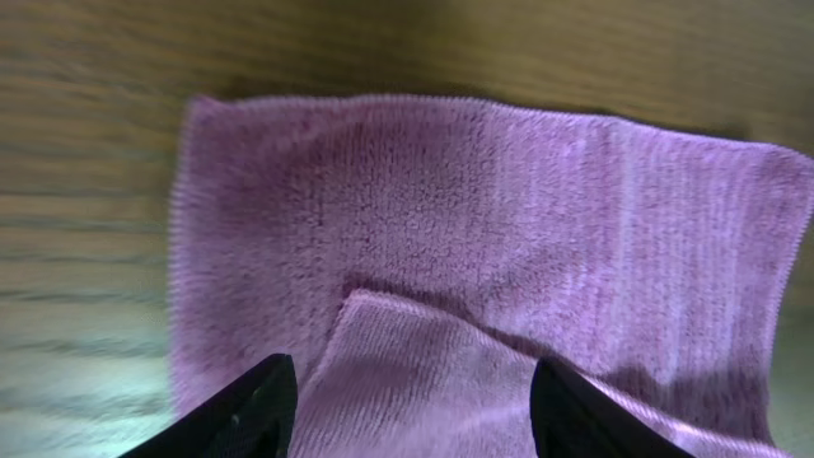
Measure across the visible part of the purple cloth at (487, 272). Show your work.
Physical size ≈ 13.1 cm
Edges: (476, 416), (501, 105)
Size in the image = √((501 − 476)² + (416 − 105)²) = 312 px
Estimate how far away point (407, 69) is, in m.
0.155
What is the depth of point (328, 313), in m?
0.151
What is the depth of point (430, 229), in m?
0.164
